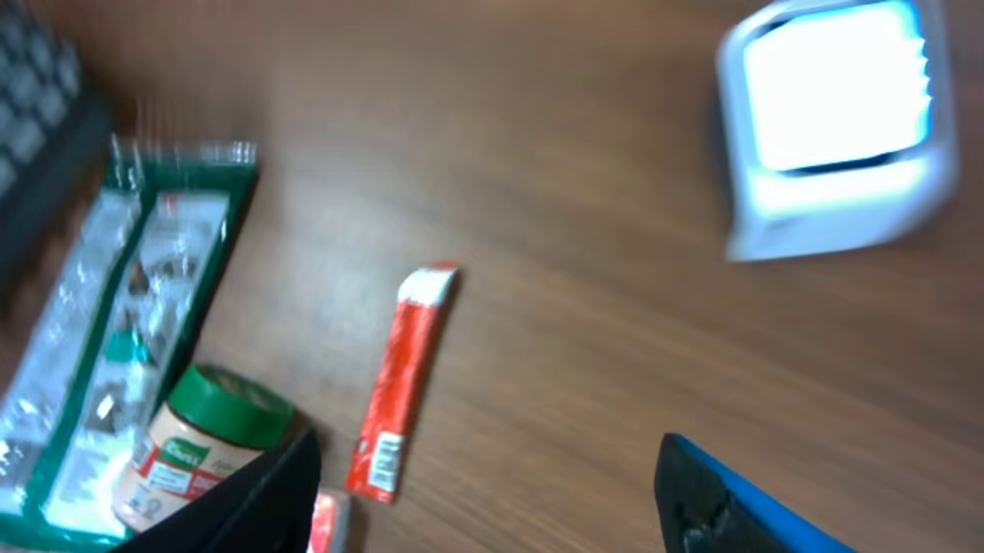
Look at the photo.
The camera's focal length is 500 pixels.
[request] If the image is revealed gradually from the bottom up, which of the white barcode label at (385, 469) or the teal packet at (117, 327) appears first?
A) the teal packet B) the white barcode label
[reply] B)
[request] After a left-right flip of the image, is the white barcode label at (385, 469) to the right or left of the teal packet at (117, 327)?
A) right B) left
[reply] B)
[request] If the picture were rotated 90 degrees to the left, would the teal packet at (117, 327) sit above or below the white barcode label at (385, 469)?
A) above B) below
[reply] B)
[request] With scissors working up from the picture's bottom, which of the teal packet at (117, 327) or the white barcode label at (385, 469) do they reach first?
A) the white barcode label B) the teal packet
[reply] A)
